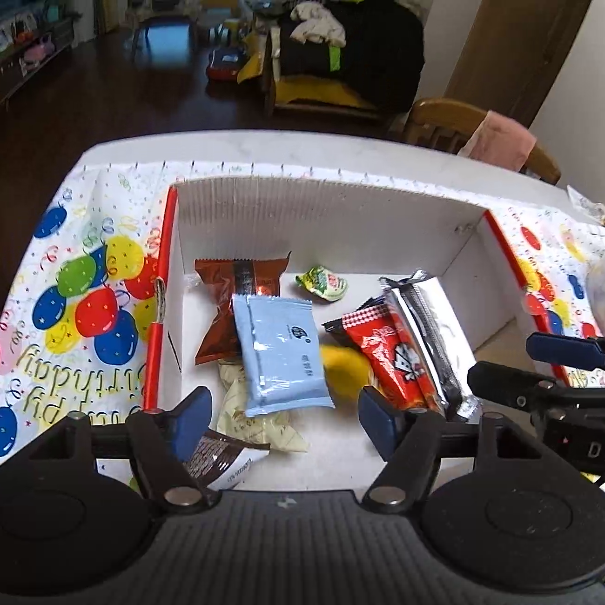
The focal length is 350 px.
In the image, to move the light blue packet located at (278, 332) to the pink cloth located at (500, 141), is the direction down or up? Answer: up
Depth from the camera, the light blue packet located at (278, 332) as reference: is the pink cloth located at (500, 141) farther or closer? Answer: farther
Seen in the photo, is the pink cloth located at (500, 141) positioned left or right of the light blue packet located at (278, 332)? Answer: right
Does the light blue packet located at (278, 332) measure under 1 in across? True or false? Answer: False.
Is the brown packet located at (225, 278) farther from the camera or closer to it than the pink cloth located at (500, 141)? Answer: closer
In this wrist-camera shot, is the brown packet located at (225, 278) to the right or the left of the pink cloth located at (500, 141)? Answer: left
In the image, going from the brown packet located at (225, 278) to the pink cloth located at (500, 141), is the direction up or down? Answer: up
